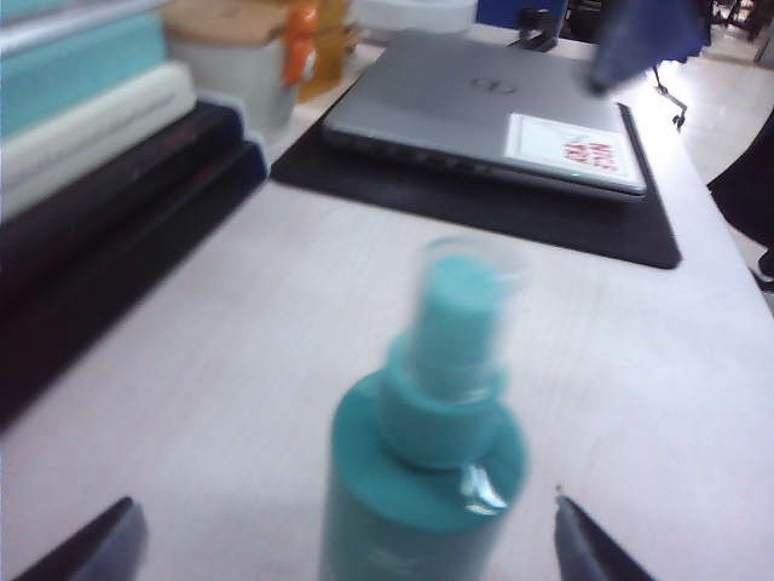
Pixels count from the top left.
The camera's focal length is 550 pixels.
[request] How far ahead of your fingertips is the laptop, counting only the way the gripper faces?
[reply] Counting only the direction the gripper points, the laptop is ahead of the jaw tips by 39.8 cm.
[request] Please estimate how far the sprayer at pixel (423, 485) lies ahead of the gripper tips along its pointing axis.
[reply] The remaining forward travel before the fingers are even with the sprayer is 1.5 cm.
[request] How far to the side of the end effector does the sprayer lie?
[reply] Measured left/right from the fingertips, the sprayer sits 1.5 cm to the right.
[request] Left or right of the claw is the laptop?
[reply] The laptop is positioned to the gripper's right.
